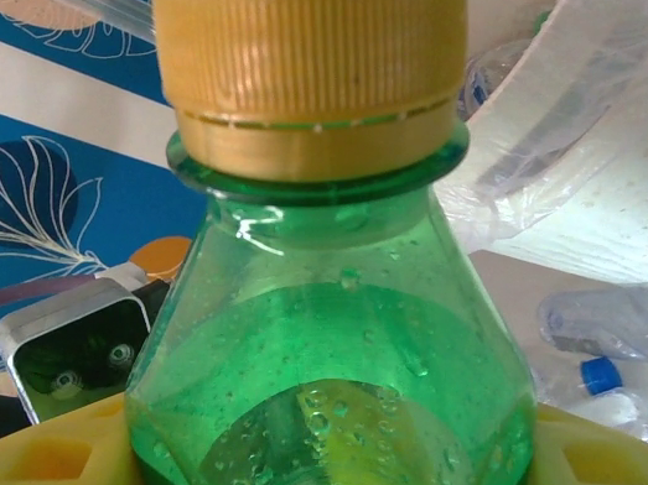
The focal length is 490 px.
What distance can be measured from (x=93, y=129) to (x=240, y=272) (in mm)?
796

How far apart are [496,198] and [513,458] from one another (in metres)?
0.164

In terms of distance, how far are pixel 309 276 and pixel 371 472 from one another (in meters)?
0.027

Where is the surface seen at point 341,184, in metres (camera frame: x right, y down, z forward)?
(0.002, -0.007, 0.062)

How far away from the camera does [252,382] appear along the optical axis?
66 mm

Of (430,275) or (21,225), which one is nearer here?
(430,275)

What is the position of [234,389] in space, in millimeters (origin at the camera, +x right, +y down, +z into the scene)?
(-12, 20, 66)

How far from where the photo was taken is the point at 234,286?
2.72 inches

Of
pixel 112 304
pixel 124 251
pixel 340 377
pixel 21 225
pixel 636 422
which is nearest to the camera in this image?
pixel 340 377

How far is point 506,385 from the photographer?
0.072 metres

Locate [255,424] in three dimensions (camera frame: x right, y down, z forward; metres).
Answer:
(-0.009, 0.025, 0.065)

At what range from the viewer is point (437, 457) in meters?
0.065

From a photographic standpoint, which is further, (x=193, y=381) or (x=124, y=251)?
(x=124, y=251)

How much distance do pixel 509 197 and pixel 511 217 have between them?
0.49 inches

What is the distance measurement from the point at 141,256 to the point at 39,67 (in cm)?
32.5

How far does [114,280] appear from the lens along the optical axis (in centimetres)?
17.8

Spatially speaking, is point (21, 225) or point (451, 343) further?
point (21, 225)

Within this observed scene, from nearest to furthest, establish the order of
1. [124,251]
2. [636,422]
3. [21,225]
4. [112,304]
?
[112,304], [636,422], [21,225], [124,251]

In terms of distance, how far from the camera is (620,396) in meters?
0.368

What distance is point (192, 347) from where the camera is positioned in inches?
2.73

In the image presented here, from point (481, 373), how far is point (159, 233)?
77.7 cm

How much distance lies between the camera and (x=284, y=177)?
0.062m

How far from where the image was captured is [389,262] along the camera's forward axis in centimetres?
6.9
